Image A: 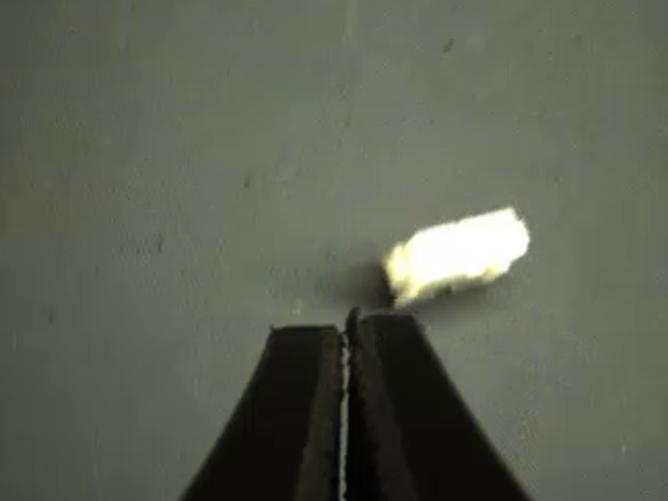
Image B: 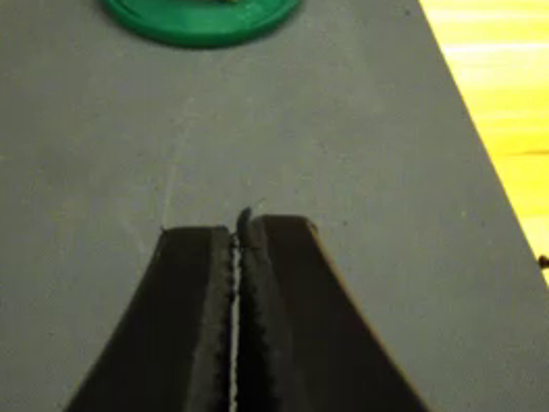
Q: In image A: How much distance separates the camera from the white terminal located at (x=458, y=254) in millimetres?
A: 278 millimetres.
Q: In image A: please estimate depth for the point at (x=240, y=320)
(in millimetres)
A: The camera is 311 millimetres from the point at (x=240, y=320).
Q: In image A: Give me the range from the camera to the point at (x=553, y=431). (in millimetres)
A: The depth is 304 millimetres.
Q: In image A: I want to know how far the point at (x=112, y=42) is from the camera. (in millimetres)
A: Depth: 341 millimetres.
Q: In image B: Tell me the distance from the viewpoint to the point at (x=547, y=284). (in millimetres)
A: Depth: 422 millimetres.
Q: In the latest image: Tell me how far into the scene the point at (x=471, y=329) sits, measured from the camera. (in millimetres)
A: The camera is 399 millimetres from the point at (x=471, y=329).
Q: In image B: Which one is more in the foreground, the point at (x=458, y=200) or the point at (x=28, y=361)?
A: The point at (x=28, y=361) is nearer.
